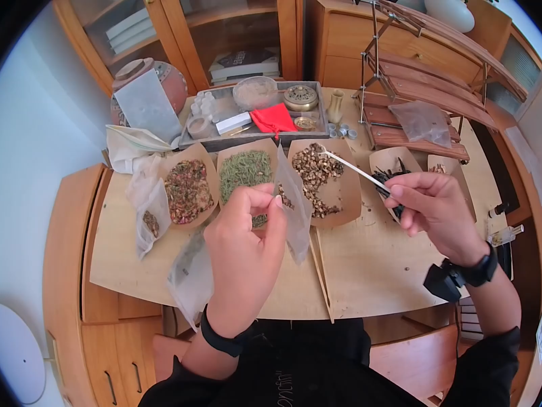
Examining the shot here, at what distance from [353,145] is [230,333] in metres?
0.403

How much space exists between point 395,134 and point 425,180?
234 mm

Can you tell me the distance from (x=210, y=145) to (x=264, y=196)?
0.870 feet

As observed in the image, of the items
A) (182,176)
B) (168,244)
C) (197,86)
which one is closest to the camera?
(168,244)

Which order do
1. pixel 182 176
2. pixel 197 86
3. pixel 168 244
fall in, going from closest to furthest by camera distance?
1. pixel 168 244
2. pixel 182 176
3. pixel 197 86

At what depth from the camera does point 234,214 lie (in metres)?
0.164

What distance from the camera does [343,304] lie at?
0.288 meters

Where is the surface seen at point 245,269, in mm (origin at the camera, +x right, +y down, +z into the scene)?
(-21, 52, 161)

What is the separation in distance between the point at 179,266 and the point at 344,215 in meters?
0.286

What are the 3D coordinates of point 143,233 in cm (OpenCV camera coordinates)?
(-21.5, 4.6, 30.2)

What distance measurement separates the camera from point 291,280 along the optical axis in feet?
1.017

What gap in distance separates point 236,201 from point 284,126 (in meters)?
0.273

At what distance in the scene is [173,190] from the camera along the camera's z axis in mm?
374

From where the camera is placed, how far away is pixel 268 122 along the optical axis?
1.254ft

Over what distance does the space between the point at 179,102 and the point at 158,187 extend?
0.761ft

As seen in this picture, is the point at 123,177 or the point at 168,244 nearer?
the point at 168,244

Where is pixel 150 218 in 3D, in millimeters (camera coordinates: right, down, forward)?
(-234, 26, 357)

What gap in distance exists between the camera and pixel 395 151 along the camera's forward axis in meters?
0.360

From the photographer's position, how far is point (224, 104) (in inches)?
18.74

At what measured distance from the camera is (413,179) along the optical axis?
18.9 centimetres

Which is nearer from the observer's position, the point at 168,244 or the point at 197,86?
the point at 168,244

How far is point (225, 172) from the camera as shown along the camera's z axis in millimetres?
371
